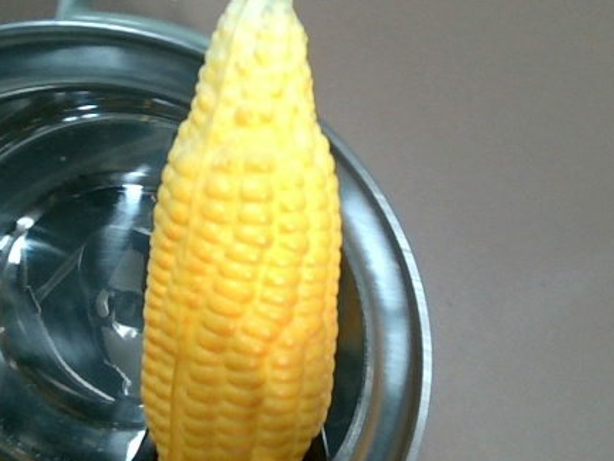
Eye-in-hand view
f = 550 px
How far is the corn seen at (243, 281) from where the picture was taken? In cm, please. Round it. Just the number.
11
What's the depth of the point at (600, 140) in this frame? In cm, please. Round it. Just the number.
34
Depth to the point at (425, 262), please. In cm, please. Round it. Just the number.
34
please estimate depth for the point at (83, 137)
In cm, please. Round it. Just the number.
20
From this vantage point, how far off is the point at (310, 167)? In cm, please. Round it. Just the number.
11
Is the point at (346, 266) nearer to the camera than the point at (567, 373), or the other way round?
point at (346, 266)
